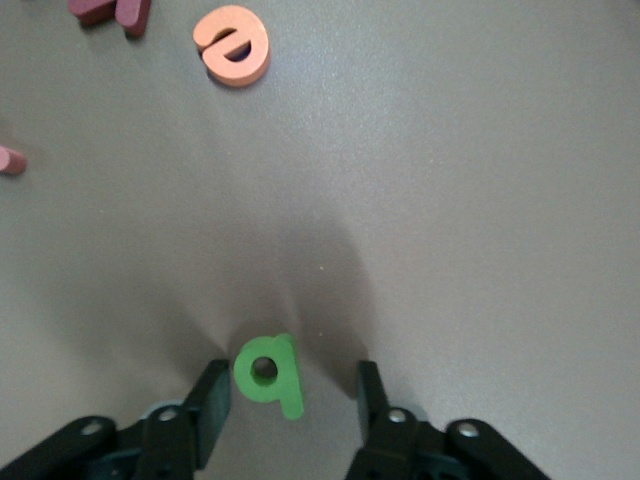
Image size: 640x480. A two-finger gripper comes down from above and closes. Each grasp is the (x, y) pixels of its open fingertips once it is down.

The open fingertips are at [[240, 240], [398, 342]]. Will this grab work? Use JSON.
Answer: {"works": false, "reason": "misses"}

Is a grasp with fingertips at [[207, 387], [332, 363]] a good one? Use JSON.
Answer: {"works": true}

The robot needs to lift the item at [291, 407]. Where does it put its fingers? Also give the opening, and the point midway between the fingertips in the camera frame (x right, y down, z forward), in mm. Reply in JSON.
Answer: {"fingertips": [[212, 383], [327, 367]], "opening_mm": 46, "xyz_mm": [-21, 54, 154]}

